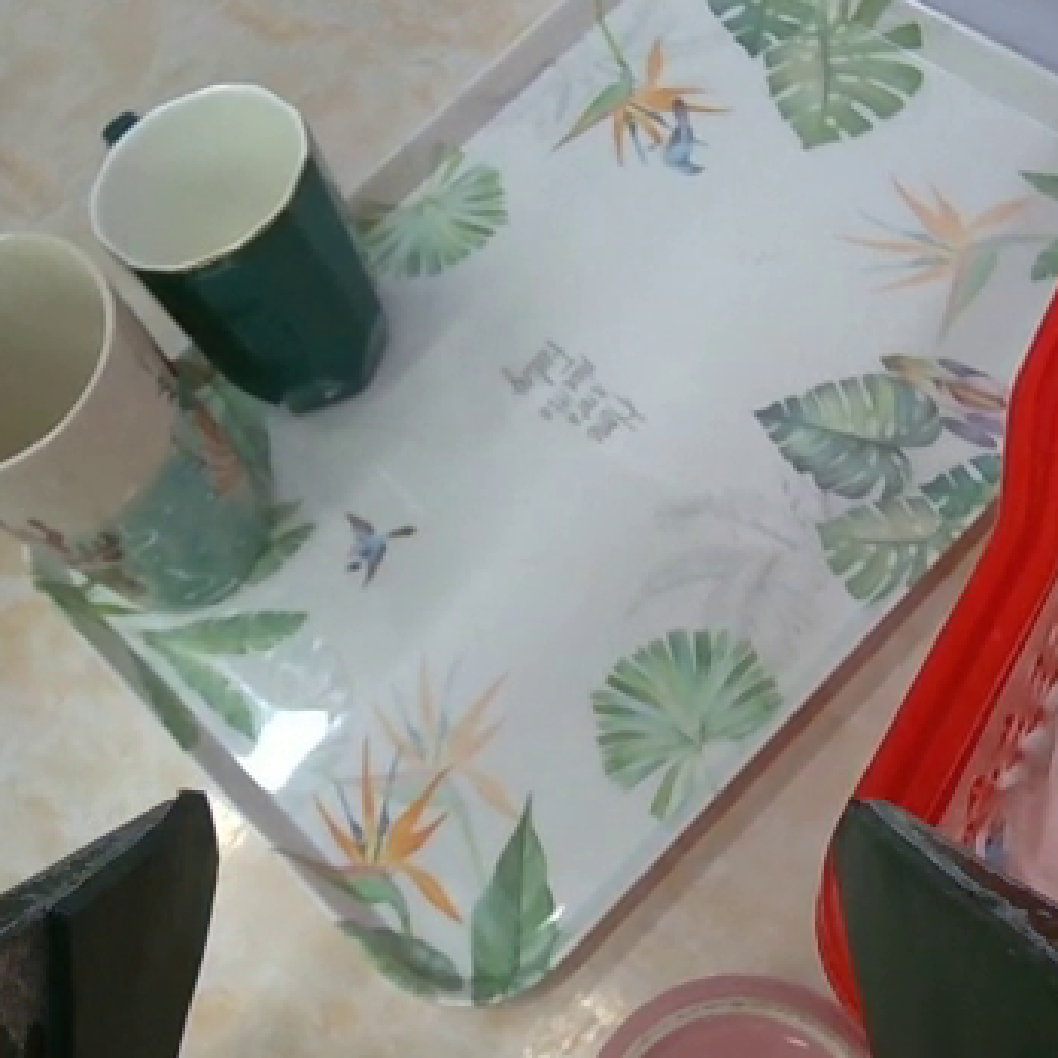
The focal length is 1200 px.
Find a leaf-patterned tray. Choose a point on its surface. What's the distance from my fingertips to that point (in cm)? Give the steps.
Where the fingertips would meet: pixel (526, 825), depth ≈ 14.9 cm
Leaf-patterned tray: pixel (722, 259), depth ≈ 50.3 cm
Forward = object depth - fingertip depth = 50.3 - 14.9 = 35.4 cm
Right of the fingertips ≈ 7.4 cm
Down from the fingertips ≈ -19.1 cm
Distance = √(forward² + right² + down²) = √(35.4² + 7.4² + (-19.1)²) = 40.9 cm
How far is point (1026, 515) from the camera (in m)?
0.20
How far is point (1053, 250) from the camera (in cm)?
48.0
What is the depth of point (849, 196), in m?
0.50
